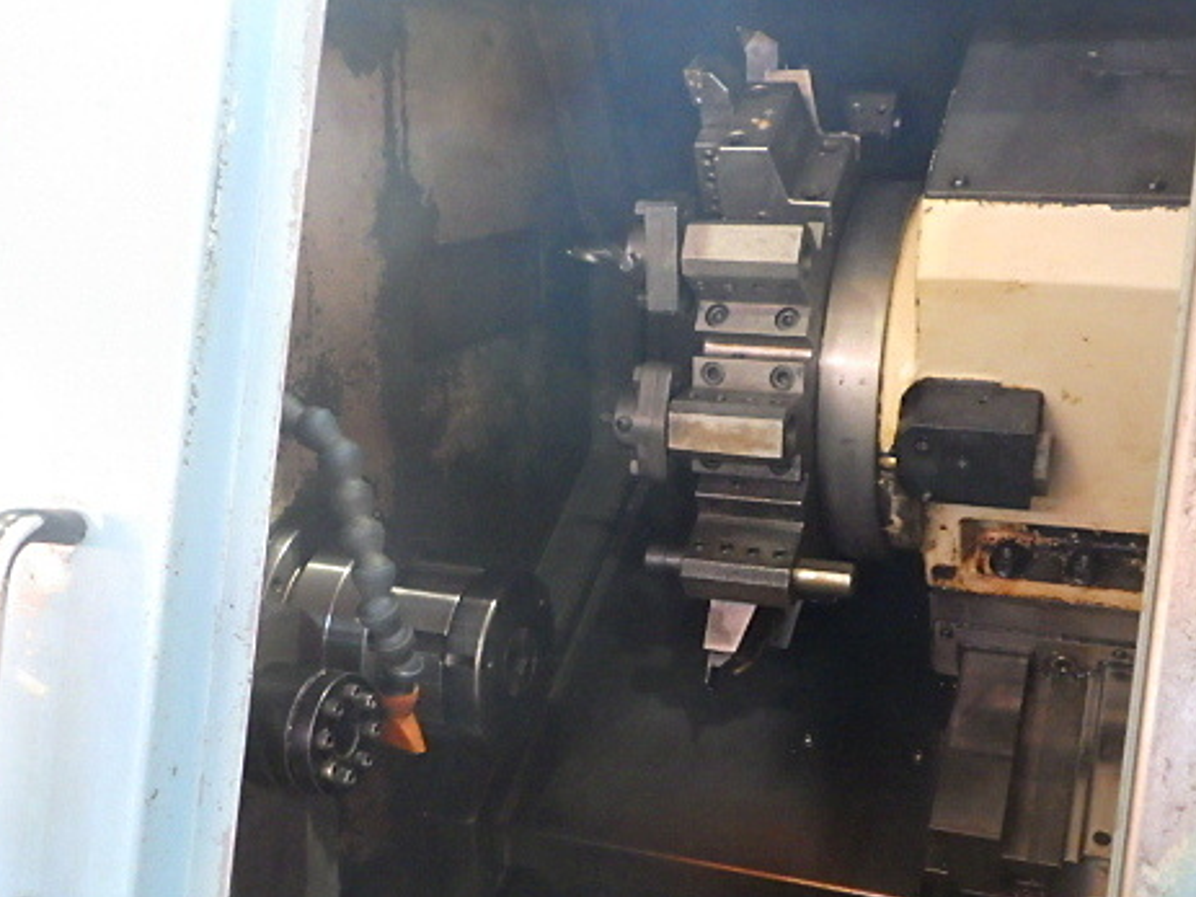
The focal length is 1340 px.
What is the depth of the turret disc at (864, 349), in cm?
109.3
